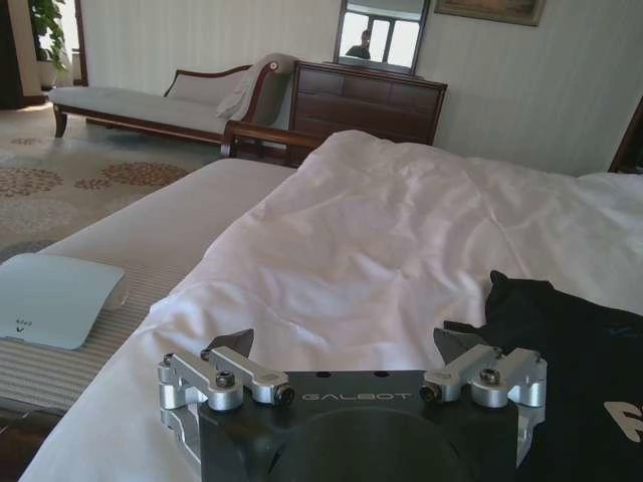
1. How much distance separates the camera from the clothes at 568,346? Use m. Round it. Tell me briefly.
It's 0.5 metres away.
2. How far back from the lens is the spot at 382,26? Use m. Round it. Tell me briefly.
Somewhere near 3.2 metres.
3. How far does the camera sit from the spot at 28,186? Use m. Round it. Tell me briefly.
Close to 2.3 metres.
4. In terms of distance to the camera, which is greater: the spot at 459,299 or the spot at 364,119? Tell me briefly.
It would be the spot at 364,119.
5. Which is nearer to us in this shot, the spot at 29,105 or the spot at 308,241? Tell me briefly.
It's the spot at 308,241.
6. How much distance lies between the clothes at 568,346 and the spot at 28,186, point to point? Use m. Round it. Tell me briefly.
It comes to 2.7 metres.
